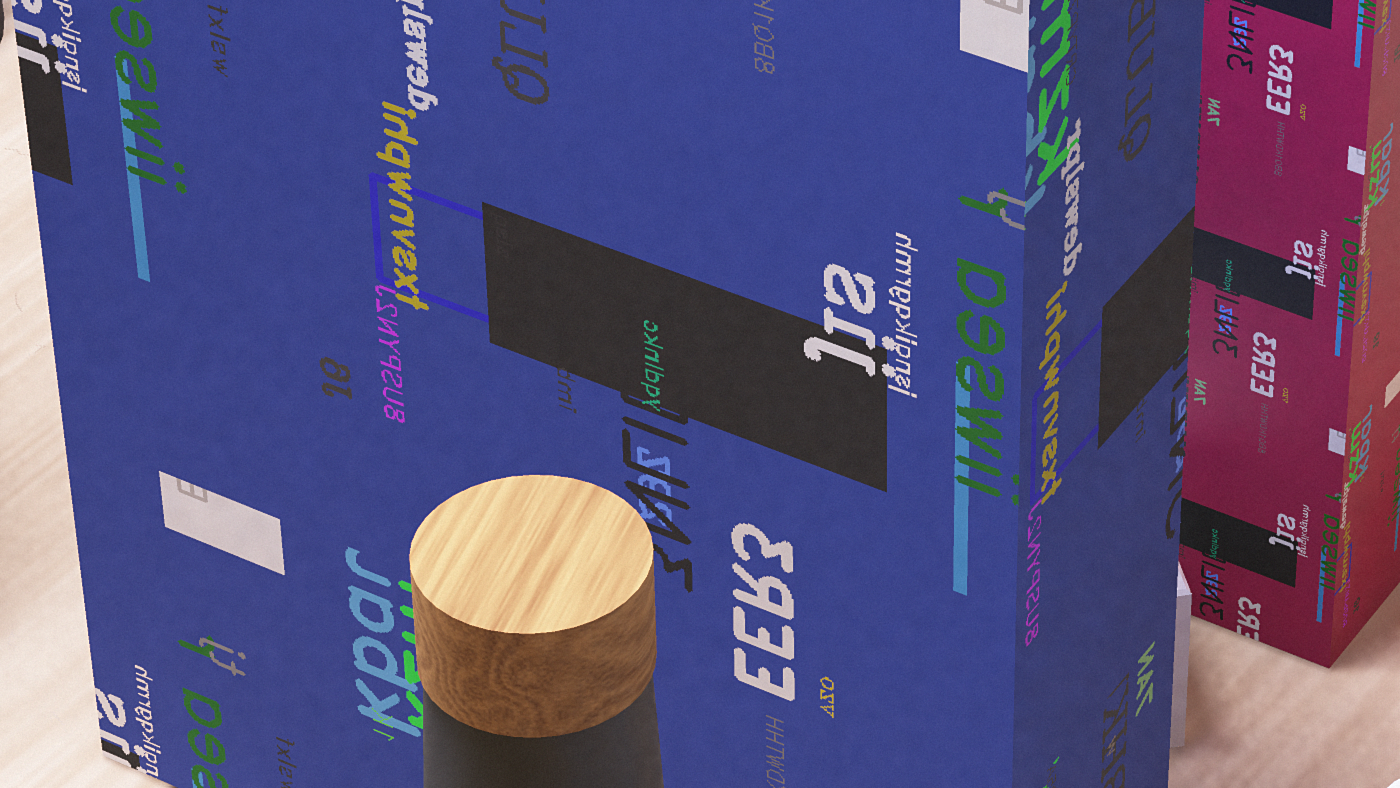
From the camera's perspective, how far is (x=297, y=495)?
2.970 feet

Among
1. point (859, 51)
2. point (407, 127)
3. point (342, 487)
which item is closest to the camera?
point (859, 51)

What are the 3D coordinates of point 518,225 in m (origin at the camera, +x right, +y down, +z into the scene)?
(-0.028, -0.026, 0.838)

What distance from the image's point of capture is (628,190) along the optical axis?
82.0 cm

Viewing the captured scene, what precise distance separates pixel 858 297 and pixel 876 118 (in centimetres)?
3.4

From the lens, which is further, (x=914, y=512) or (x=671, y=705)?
(x=671, y=705)

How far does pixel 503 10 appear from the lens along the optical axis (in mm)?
813

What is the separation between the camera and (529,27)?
81.2 cm

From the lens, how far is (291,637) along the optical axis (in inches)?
36.53

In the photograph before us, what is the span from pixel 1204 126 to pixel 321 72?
172 mm

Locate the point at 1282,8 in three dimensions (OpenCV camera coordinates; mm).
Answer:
(98, -65, 909)

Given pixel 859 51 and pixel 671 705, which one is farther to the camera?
pixel 671 705

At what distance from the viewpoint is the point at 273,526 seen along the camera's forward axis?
0.913m

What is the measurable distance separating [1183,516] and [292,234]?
20.1 cm

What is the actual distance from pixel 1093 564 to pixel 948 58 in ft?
0.365

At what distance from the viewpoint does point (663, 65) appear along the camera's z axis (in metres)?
0.801

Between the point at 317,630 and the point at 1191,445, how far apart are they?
0.166m

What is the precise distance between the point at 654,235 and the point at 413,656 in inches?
4.74

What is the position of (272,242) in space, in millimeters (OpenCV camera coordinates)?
(-69, -24, 872)

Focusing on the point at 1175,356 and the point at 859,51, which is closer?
the point at 859,51

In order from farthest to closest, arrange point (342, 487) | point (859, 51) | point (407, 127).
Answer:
point (342, 487) → point (407, 127) → point (859, 51)

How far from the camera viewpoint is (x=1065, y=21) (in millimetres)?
768

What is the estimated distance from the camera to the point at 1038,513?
2.691ft
